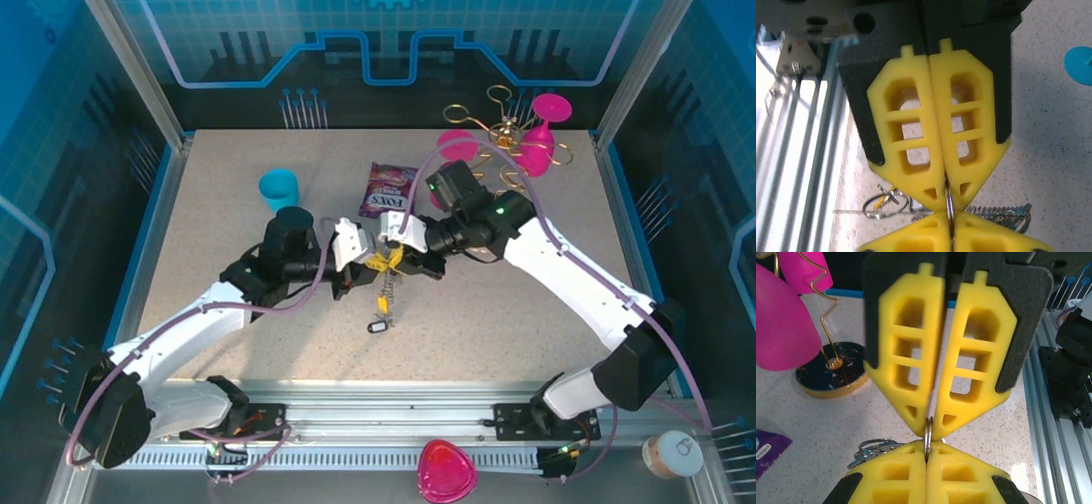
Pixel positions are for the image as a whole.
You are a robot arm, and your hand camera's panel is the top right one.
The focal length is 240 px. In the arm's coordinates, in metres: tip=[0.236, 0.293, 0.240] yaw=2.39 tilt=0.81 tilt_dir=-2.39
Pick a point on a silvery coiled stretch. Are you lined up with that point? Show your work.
Silvery coiled stretch: at (996, 215)
Spot straight below the gripper: (941, 223)
Gap right in the image ≈ 0.070 m
Gap up in the image ≈ 0.008 m
Image right, in the arm's axes = (cos(yaw), sin(yaw)) = (cos(2.39), sin(2.39)) = (-0.731, 0.683)
Image up, in the arm's axes = (-sin(yaw), cos(yaw)) = (-0.683, -0.731)
Move = gap right × image right + gap up × image up = 0.070 × (-0.731, 0.683) + 0.008 × (-0.683, -0.731) = (-0.057, 0.042) m
Target = tip + move = (0.236, 0.293) + (-0.057, 0.042) = (0.179, 0.335) m
Length of the move = √((-0.057)² + 0.042²) = 0.071 m
Lined up (within 0.02 m)? 0.071 ≥ 0.02, so no
